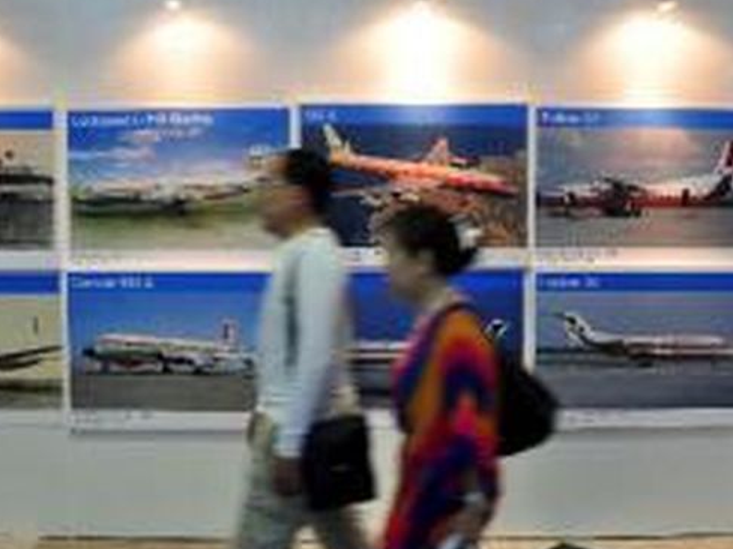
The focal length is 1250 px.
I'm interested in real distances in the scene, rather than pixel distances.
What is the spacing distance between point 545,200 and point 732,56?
3.03 feet

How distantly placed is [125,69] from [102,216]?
1.93 ft

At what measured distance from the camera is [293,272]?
10.6ft

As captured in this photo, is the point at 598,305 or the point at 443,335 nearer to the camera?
the point at 443,335

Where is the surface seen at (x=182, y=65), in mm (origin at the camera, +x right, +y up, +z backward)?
(-724, 825, -4912)

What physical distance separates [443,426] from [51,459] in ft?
9.07

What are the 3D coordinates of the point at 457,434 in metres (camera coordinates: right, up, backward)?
(0.20, -0.35, -2.74)

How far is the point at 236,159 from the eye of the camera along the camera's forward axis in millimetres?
4923

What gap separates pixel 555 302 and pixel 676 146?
30.5 inches

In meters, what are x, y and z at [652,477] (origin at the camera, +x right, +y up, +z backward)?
(1.16, -0.83, -5.14)

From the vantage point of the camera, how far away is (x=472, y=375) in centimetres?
276

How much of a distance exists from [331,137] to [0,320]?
4.99 feet

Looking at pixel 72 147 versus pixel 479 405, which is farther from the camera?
pixel 72 147

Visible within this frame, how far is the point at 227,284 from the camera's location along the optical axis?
4942 millimetres

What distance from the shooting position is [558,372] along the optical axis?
5.06 meters

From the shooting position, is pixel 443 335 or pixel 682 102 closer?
pixel 443 335

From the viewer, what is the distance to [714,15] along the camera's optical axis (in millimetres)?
4988

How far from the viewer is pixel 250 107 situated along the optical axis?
491 centimetres

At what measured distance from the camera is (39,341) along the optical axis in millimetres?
5001

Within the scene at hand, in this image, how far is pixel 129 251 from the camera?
496 cm

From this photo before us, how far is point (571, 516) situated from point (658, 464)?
412mm
